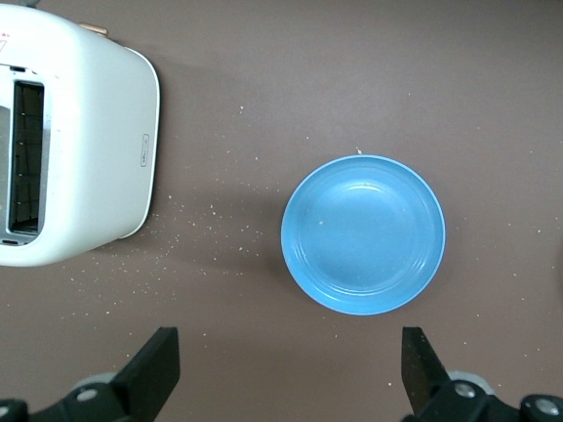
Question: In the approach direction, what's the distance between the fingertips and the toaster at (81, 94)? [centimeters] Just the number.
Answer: 16.1

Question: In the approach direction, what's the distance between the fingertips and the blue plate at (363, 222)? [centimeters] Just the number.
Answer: 31.3

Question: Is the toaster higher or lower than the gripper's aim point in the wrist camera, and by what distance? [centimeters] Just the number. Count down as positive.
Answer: -13.0

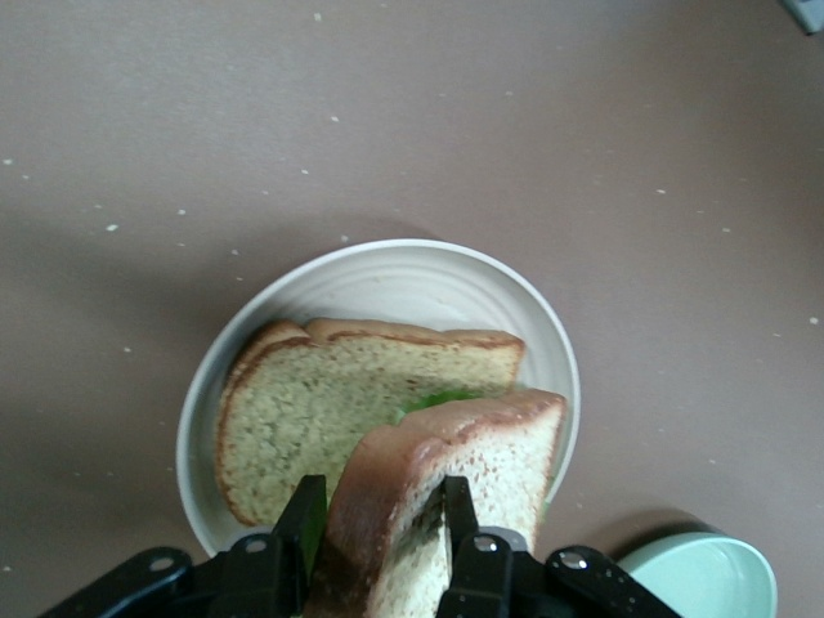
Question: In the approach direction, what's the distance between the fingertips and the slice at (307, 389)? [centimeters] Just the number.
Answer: 6.5

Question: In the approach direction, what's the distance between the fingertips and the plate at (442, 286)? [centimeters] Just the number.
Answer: 9.5

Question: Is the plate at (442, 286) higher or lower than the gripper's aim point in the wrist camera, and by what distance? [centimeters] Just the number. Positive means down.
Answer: -6.8

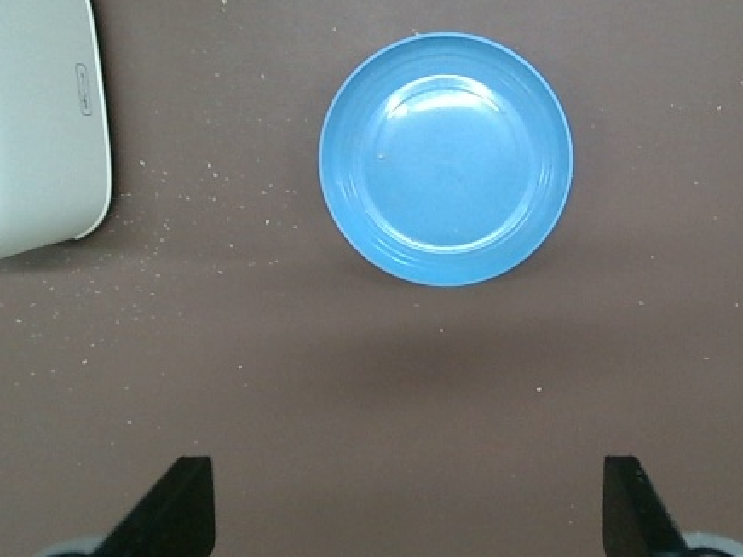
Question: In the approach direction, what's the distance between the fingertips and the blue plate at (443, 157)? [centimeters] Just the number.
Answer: 37.9

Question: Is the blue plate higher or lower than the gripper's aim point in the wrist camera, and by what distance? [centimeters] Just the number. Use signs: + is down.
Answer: -8.0

